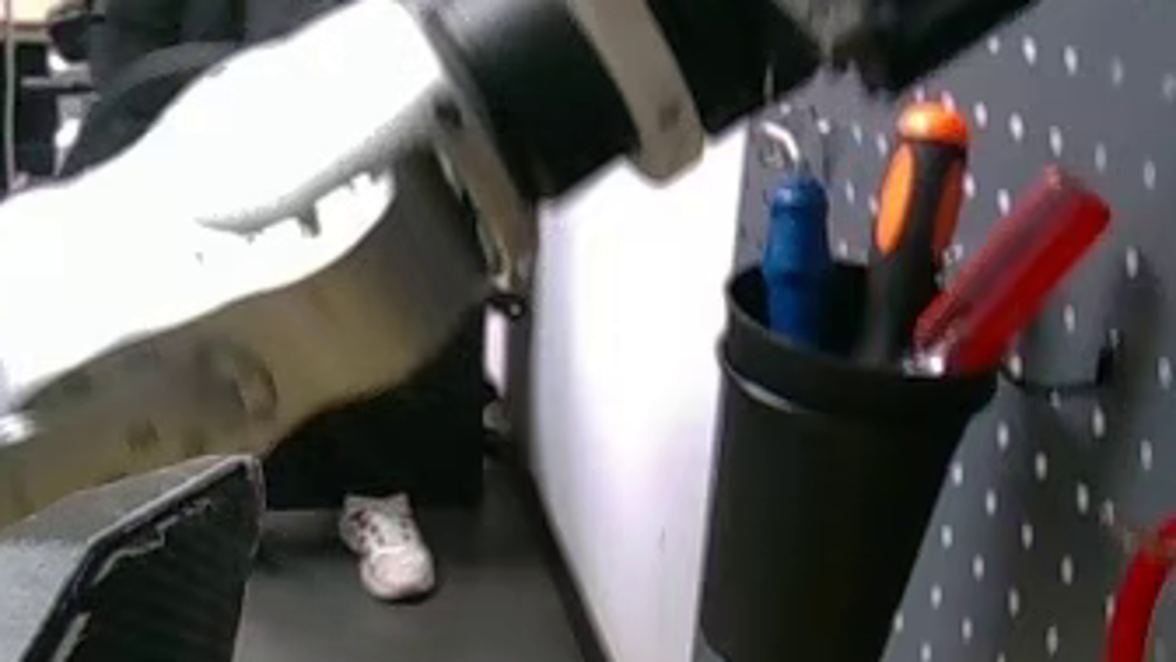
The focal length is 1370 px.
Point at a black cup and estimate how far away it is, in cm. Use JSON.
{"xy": [838, 422], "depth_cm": 38.5}
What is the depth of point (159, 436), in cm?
24.8
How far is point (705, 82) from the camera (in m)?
0.263
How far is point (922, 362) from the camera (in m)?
0.385
